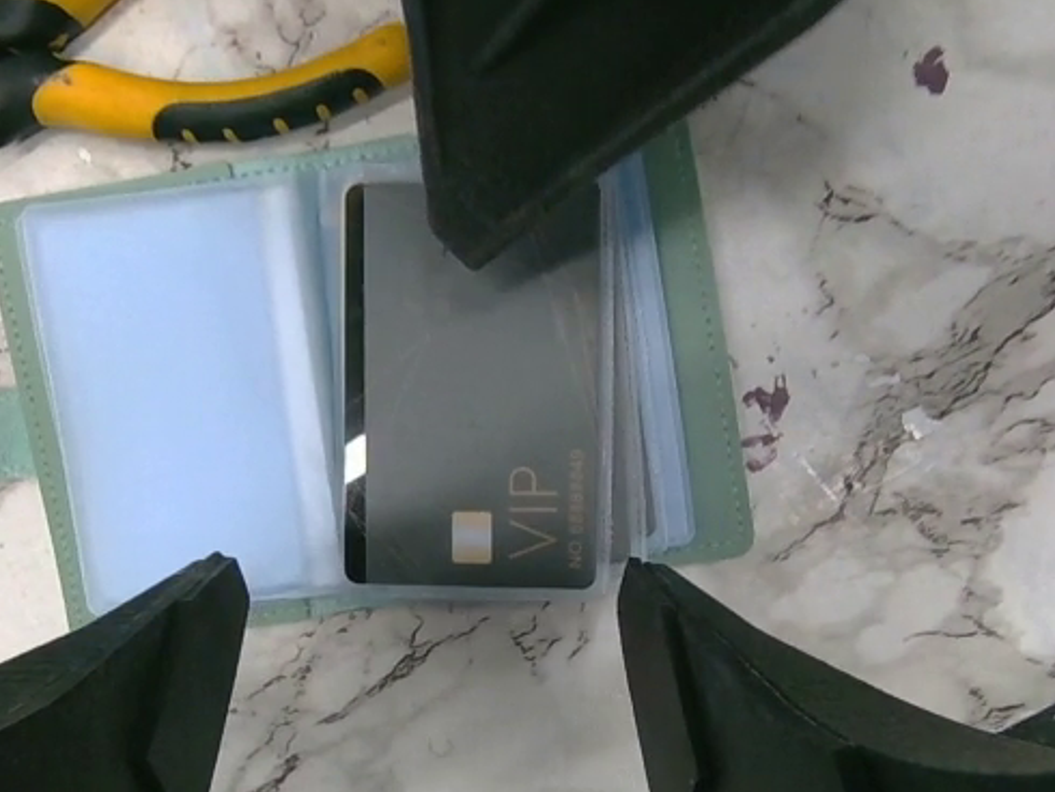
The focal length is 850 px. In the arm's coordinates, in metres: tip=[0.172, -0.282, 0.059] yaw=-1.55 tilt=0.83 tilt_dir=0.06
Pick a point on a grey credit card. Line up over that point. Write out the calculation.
Grey credit card: at (476, 481)
Where the gripper would land: (443, 555)
Gap right in the image ≈ 0.007 m
Gap up in the image ≈ 0.017 m
Image right, in the arm's axes = (cos(yaw), sin(yaw)) = (cos(-1.55), sin(-1.55)) = (0.021, -1.000)
Image up, in the arm's axes = (-sin(yaw), cos(yaw)) = (1.000, 0.021)
Move = gap right * image right + gap up * image up = 0.007 * (0.021, -1.000) + 0.017 * (1.000, 0.021) = (0.017, -0.007) m
Goal = tip + move = (0.172, -0.282) + (0.017, -0.007) = (0.189, -0.289) m
Length of the move = sqrt(0.017^2 + (-0.007)^2) = 0.018 m
Lined up already (within 0.02 m)? 0.018 < 0.02, so yes
